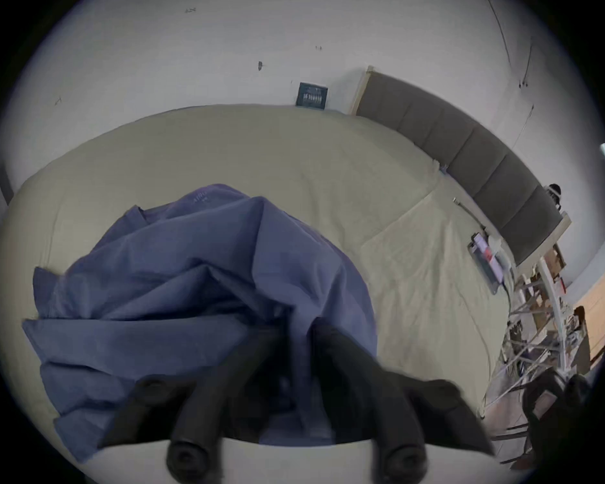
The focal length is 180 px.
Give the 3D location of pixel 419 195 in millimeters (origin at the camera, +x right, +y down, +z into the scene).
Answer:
(271, -107, 359)

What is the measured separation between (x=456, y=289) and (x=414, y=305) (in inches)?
4.87

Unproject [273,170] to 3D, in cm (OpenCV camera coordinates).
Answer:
(-4.4, -11.0, 26.5)

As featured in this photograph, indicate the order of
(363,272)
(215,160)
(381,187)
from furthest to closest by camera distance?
(381,187) → (215,160) → (363,272)

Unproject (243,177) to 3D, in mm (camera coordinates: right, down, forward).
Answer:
(-83, -90, 239)

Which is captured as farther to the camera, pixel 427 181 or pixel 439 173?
pixel 439 173

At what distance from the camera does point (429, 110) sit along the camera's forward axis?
0.523 metres

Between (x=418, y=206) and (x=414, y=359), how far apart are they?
0.294 m

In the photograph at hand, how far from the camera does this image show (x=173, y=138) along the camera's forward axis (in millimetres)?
285

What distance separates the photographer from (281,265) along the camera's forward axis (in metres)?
0.106

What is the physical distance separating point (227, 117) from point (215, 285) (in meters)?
0.512

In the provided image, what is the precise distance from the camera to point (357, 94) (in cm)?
81.0

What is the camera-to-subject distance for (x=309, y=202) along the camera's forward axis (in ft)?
0.779

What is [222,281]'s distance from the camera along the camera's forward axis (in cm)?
11.0

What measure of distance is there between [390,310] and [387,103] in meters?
0.979

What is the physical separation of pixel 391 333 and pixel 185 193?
0.936 ft

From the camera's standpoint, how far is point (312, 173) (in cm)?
28.6

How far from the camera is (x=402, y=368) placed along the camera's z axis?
0.447ft

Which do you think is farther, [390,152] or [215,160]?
[390,152]

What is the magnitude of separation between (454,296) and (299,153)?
366mm

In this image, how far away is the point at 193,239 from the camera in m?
0.109

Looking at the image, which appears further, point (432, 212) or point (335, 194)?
point (432, 212)

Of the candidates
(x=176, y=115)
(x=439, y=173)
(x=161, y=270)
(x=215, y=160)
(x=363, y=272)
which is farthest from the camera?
(x=439, y=173)
